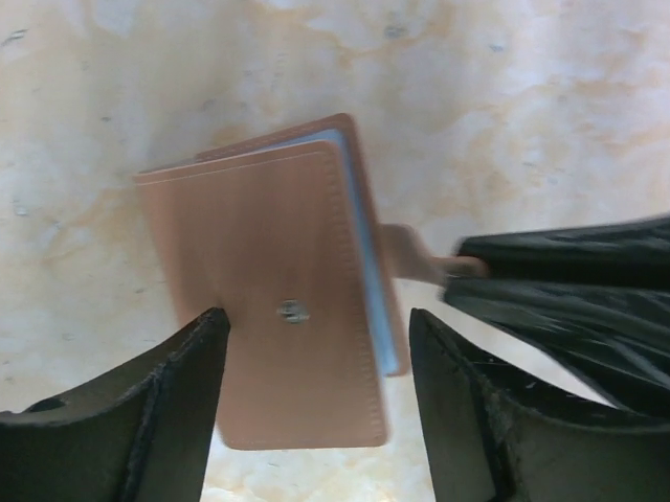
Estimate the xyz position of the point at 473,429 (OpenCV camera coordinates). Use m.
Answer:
(0.027, 0.034, 0.088)

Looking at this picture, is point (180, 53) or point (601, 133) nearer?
point (180, 53)

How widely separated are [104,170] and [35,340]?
0.063m

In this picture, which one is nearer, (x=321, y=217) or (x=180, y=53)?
(x=321, y=217)

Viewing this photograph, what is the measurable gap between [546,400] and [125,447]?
68mm

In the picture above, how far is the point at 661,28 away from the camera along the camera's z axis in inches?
10.62

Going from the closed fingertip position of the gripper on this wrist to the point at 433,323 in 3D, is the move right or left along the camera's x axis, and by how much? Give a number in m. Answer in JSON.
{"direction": "right", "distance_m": 0.033}

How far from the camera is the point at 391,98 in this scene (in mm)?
196

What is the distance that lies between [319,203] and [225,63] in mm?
73

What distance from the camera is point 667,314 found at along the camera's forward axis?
0.271 feet

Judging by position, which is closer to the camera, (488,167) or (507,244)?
(507,244)

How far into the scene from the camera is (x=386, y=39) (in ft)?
0.623

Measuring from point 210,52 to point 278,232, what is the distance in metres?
0.076

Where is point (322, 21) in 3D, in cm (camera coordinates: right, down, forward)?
(-0.5, -9.0, 17.6)

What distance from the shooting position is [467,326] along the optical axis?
0.238 metres

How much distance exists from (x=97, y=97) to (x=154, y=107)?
0.059 feet

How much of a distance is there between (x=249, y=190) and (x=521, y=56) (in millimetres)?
169

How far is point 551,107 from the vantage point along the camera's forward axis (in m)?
0.240

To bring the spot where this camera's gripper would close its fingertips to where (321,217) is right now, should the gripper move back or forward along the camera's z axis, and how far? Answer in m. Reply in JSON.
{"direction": "back", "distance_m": 0.019}

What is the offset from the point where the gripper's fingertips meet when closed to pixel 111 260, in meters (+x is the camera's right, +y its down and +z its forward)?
(-0.072, -0.016, 0.007)

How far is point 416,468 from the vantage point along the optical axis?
241mm

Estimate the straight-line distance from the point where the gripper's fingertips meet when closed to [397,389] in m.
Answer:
0.099

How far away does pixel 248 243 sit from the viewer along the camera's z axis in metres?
0.135

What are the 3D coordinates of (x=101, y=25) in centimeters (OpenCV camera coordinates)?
(-7.6, -7.3, 14.2)

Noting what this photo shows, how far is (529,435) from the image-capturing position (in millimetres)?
65

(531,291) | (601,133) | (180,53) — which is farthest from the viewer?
(601,133)

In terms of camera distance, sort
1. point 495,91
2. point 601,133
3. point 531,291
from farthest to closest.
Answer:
point 601,133 → point 495,91 → point 531,291
